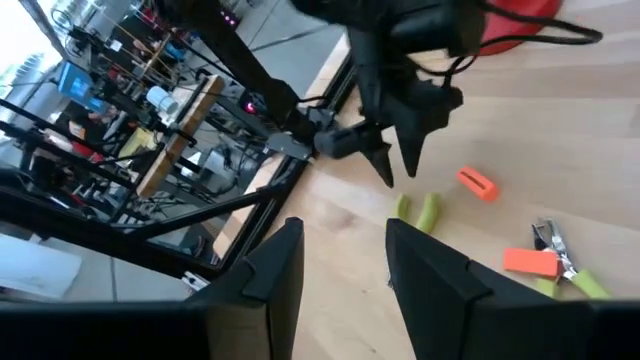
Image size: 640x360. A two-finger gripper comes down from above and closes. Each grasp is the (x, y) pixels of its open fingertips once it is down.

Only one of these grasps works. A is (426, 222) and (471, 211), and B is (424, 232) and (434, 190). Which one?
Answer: B

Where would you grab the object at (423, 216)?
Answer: [[420, 210], [444, 211]]

